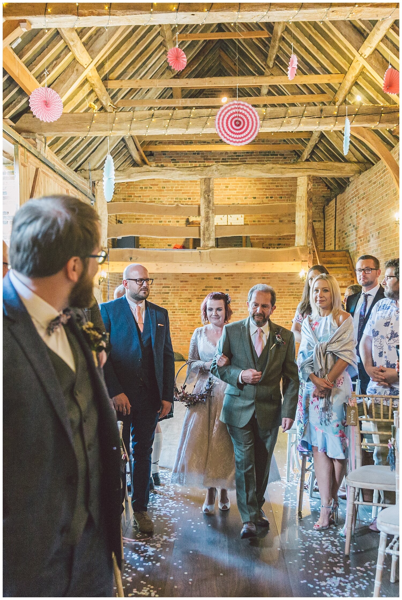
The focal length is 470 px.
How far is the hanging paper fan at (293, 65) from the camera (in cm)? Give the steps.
Endpoints: (295, 54), (289, 80)
True size ≈ 27.3 cm
Size in the image = √((295 − 289)² + (80 − 54)²) = 27 px
Distance from the camera = focal length × true size ÷ size in the image = 470 × 27.3 ÷ 27 = 475.2 cm
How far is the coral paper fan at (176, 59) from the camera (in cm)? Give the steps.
Endpoints: (177, 47), (177, 71)
True size ≈ 23.4 cm
Size in the image = 71 − 47 = 24 px
Distance from the camera = focal length × true size ÷ size in the image = 470 × 23.4 ÷ 24 = 458.2 cm
